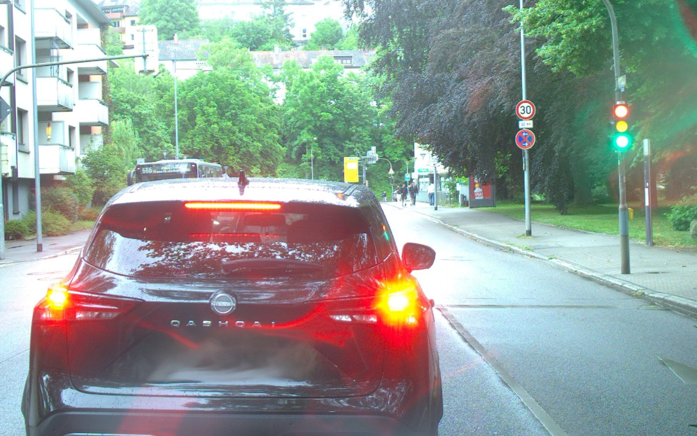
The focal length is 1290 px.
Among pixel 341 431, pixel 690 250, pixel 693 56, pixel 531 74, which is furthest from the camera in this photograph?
pixel 531 74

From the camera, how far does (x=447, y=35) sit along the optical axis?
188ft

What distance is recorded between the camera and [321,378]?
5.13 meters

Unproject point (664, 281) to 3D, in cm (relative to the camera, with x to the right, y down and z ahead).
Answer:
(522, 104, 2133)

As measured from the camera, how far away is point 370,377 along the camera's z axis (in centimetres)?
517

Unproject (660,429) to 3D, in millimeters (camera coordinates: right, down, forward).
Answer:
(2083, 1401, 8612)

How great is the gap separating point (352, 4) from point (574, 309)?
156ft

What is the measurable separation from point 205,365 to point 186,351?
0.31 feet

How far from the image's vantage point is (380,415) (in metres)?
5.09

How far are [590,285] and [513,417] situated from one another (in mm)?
13348

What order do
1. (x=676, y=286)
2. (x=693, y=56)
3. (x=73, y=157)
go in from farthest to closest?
(x=73, y=157) → (x=693, y=56) → (x=676, y=286)

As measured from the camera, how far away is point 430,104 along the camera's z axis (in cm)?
5958

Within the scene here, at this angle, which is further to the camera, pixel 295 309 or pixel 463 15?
pixel 463 15

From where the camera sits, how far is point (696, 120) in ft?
117

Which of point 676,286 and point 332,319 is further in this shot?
point 676,286

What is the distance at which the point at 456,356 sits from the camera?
40.7ft

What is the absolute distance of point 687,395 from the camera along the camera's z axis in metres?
10.1

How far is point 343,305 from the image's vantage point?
521 centimetres

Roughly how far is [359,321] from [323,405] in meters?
0.36

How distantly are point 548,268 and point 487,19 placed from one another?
33.3 meters

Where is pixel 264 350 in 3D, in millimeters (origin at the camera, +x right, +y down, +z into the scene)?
(-335, 522, 5114)

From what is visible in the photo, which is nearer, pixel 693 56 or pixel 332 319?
pixel 332 319

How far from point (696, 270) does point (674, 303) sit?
5278 mm
